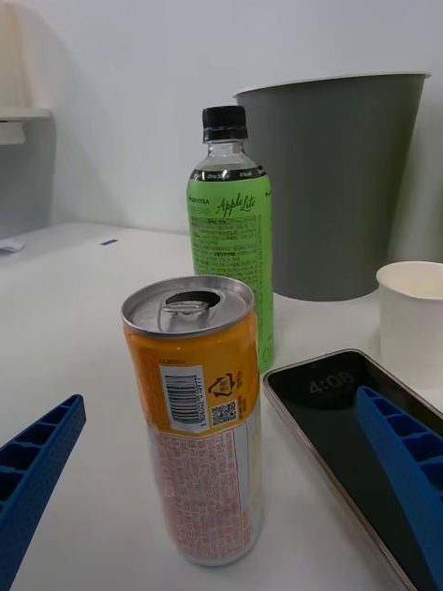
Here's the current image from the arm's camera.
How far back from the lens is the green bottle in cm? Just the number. 25.4
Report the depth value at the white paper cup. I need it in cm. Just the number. 25.3
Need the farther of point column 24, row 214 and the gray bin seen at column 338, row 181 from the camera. point column 24, row 214
